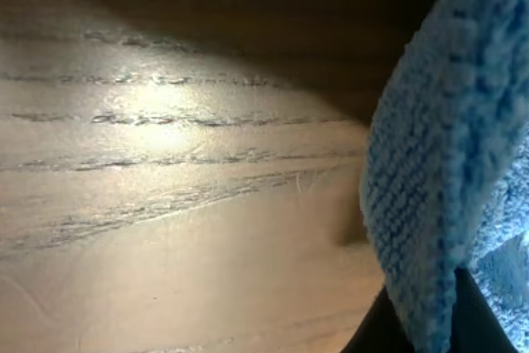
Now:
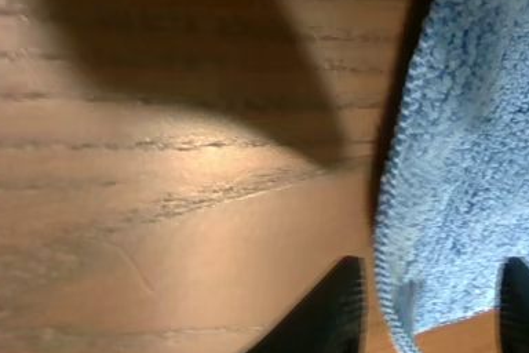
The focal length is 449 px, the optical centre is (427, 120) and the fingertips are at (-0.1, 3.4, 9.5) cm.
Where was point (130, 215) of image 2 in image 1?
[20, 242]
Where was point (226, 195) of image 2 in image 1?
[137, 216]
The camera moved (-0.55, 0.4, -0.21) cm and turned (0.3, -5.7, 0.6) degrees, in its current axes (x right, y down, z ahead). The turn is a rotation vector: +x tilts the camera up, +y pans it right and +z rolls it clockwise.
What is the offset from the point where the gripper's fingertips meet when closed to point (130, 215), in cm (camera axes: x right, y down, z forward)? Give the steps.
In image 1: (20, 242)
Lens distortion: small
Without the rotation = (20, 242) rotated by (-0.3, 5.7, -0.6) degrees = (96, 239)
Parallax in x = 96 - 130 = -34 px
Pixels from centre = 96 - 427 = -331 px
Depth = (focal length · move right - pixels from centre · move ahead) / parallax = (449 · (-0.55) - (-331) · (-0.21)) / (-34) = (-246.95 - 69.51) / (-34) = -316.46 / (-34) = 9.3 cm
Right of the camera = (x - centre x) · depth / focal length = (130 - 427) · 9.3 / 449 = -6.2 cm
Down from the camera = (y - centre y) · depth / focal length = (215 - 120) · 9.3 / 449 = 2.0 cm
Offset = (right, down, depth) - fingertips = (-6.2, 2.0, 9.3) - (-0.1, 3.4, 9.5) = (-6.1, -1.4, -0.2) cm
Is that point where the fingertips would close? no
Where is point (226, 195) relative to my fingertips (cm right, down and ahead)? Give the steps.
In image 1: (137, 216)
Lens distortion: small
Without the rotation = (137, 216) rotated by (-0.3, 5.7, -0.6) degrees = (197, 216)
Parallax in x = 197 - 226 = -29 px
Pixels from centre = 197 - 427 = -230 px
Depth = (focal length · move right - pixels from centre · move ahead) / parallax = (449 · (-0.55) - (-230) · (-0.21)) / (-29) = (-246.95 - 48.3) / (-29) = -295.25 / (-29) = 10.2 cm
Right of the camera = (x - centre x) · depth / focal length = (226 - 427) · 10.2 / 449 = -4.6 cm
Down from the camera = (y - centre y) · depth / focal length = (195 - 120) · 10.2 / 449 = 1.7 cm
Offset = (right, down, depth) - fingertips = (-4.6, 1.7, 10.2) - (-0.1, 3.4, 9.5) = (-4.5, -1.7, 0.7) cm
Is that point where the fingertips would close? maybe
